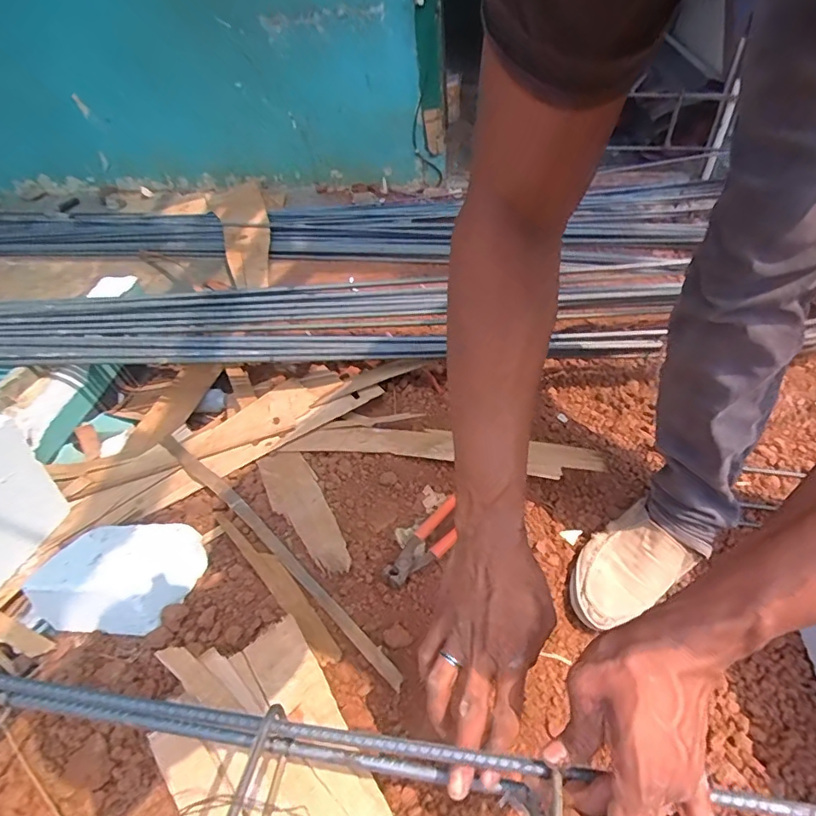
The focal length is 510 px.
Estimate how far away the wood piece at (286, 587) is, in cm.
62.9
